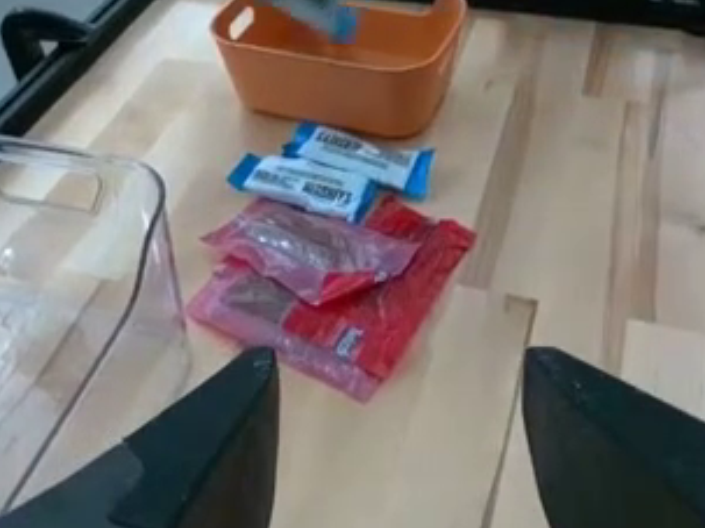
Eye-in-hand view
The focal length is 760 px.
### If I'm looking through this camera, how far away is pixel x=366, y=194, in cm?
43.8cm.

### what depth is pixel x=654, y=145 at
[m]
0.465m.

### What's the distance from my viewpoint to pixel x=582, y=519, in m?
0.087m.

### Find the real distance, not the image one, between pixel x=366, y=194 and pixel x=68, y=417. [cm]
20.0cm.

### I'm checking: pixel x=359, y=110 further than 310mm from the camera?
Yes.

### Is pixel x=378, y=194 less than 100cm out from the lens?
Yes.

